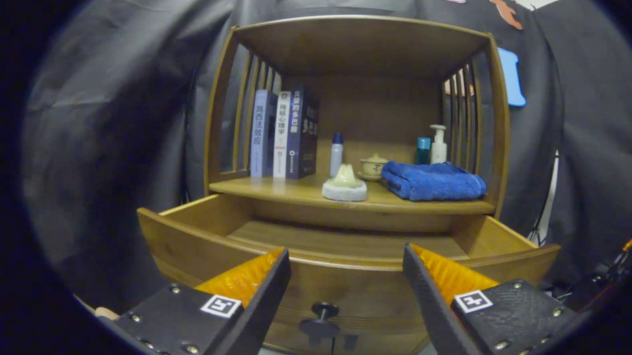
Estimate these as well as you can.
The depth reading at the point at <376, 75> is 23.5 in.
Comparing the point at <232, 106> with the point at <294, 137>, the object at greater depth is the point at <232, 106>.
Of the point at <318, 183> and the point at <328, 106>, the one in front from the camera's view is the point at <318, 183>.
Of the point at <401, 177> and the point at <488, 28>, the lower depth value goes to the point at <401, 177>.
